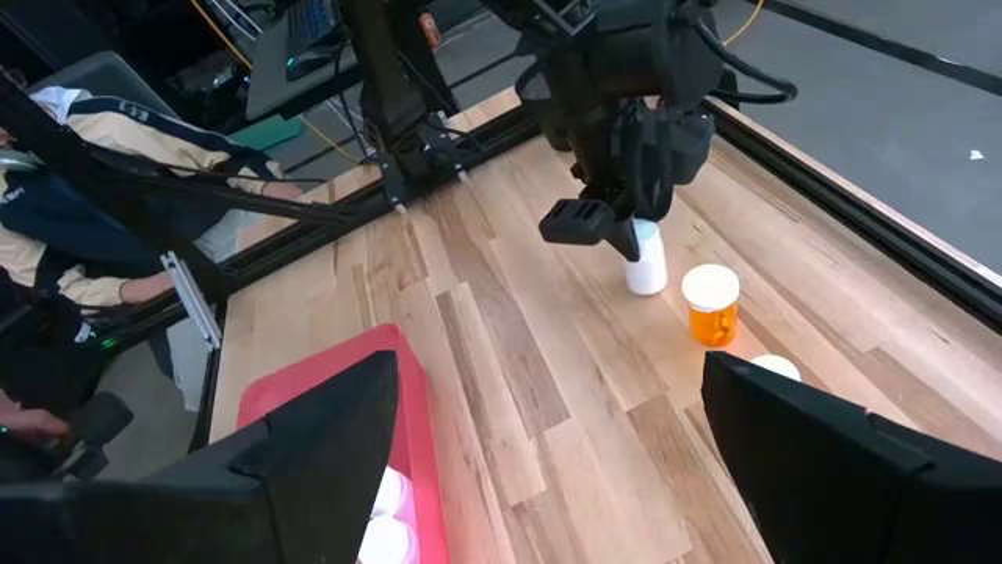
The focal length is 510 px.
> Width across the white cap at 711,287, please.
About 4.3 cm.
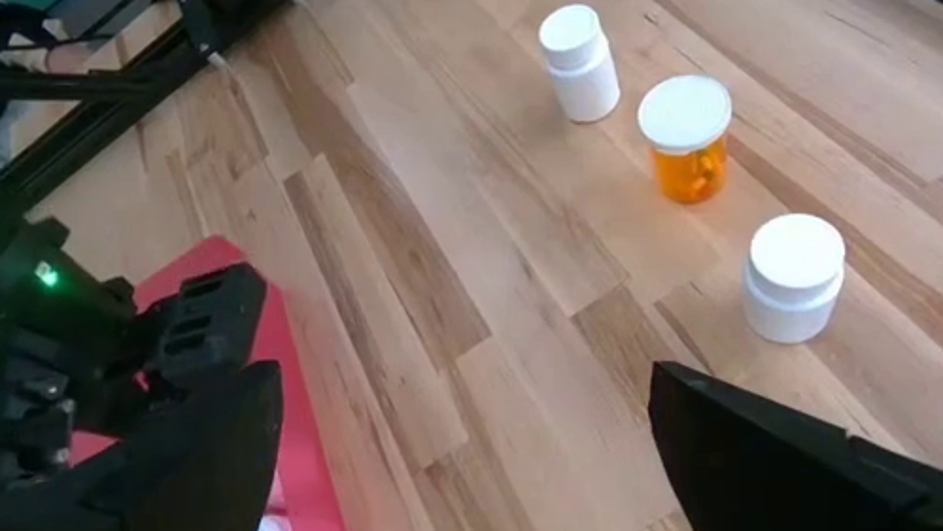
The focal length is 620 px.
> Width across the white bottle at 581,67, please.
About 3.7 cm.
